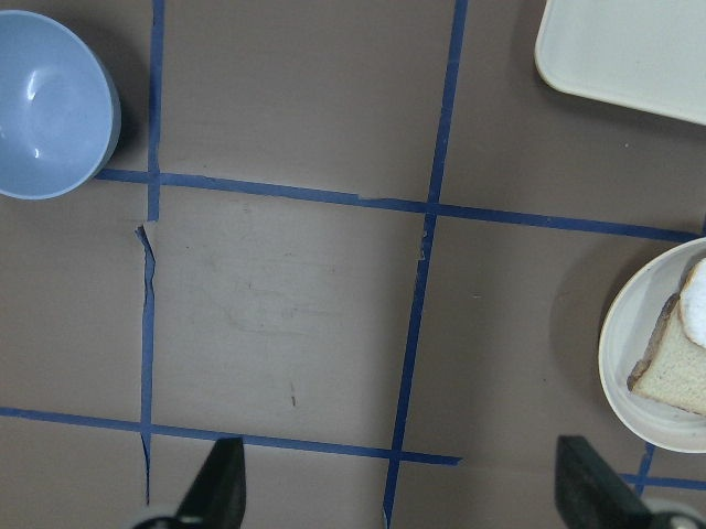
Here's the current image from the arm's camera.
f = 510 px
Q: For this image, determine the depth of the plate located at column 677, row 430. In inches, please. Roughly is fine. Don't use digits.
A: Nineteen inches
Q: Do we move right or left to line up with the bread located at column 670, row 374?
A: Right
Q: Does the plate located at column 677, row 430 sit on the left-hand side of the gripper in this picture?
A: No
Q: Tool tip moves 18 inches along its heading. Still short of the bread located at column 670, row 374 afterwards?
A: No
